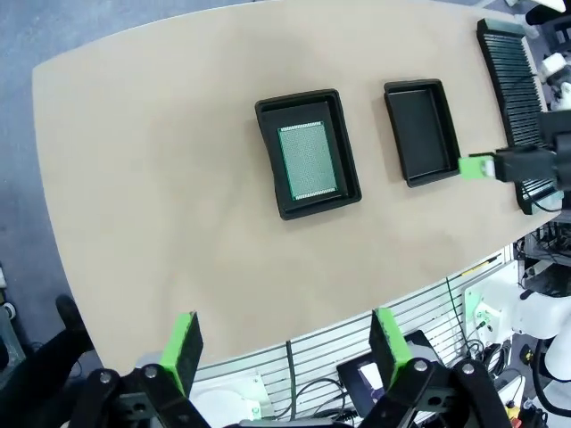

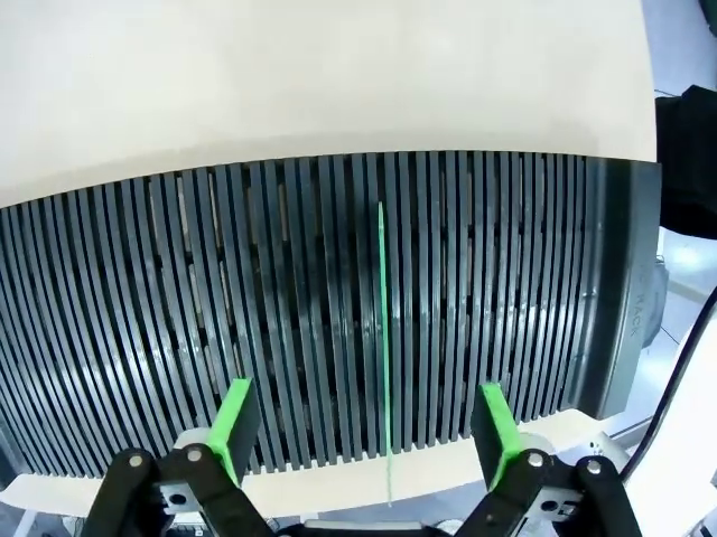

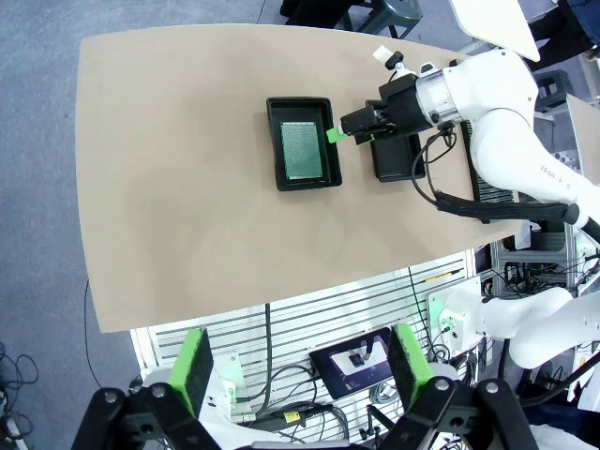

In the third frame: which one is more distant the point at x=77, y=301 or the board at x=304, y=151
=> The point at x=77, y=301.
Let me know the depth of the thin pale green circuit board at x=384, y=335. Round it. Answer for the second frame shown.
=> About 21 centimetres.
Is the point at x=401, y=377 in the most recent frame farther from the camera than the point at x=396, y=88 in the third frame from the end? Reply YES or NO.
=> NO.
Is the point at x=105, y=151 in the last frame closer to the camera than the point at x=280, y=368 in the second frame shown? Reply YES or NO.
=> NO.
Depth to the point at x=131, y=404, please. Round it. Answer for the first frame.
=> About 9 centimetres.
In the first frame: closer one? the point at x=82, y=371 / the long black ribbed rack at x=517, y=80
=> The long black ribbed rack at x=517, y=80.
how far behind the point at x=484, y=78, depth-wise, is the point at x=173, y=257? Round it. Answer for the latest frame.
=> About 20 centimetres.
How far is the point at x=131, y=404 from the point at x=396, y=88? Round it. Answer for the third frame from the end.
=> About 59 centimetres.
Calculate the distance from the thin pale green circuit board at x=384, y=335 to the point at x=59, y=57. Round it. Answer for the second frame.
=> About 24 centimetres.
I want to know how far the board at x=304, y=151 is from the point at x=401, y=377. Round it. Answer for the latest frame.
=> About 61 centimetres.
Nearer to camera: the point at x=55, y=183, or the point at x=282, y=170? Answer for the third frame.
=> The point at x=282, y=170.
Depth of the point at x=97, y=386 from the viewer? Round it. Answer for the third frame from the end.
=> About 9 centimetres.
